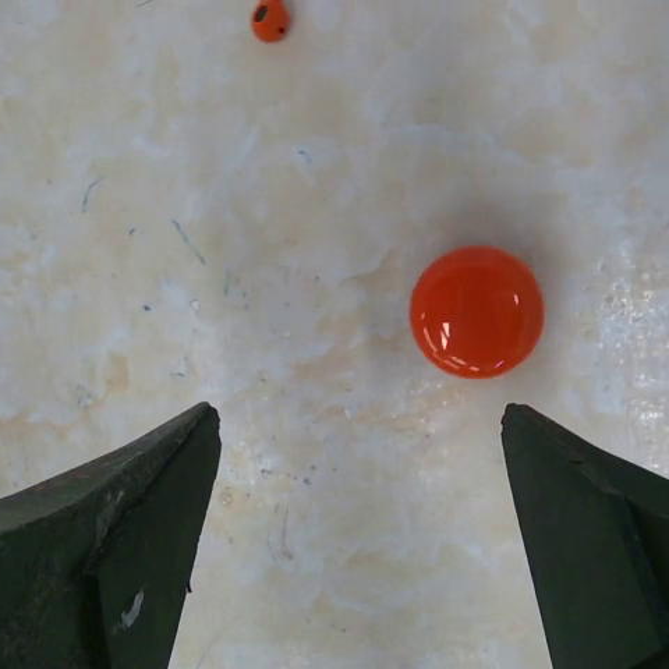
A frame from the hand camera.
How much more forward travel do the fingers need to be level with the orange-red earbud @ <265, 27> in inches? around 5.6in
Estimate the left/right move needed to align the gripper with the orange-red earbud @ <265, 27>. Give it in inches. 1.5in to the left
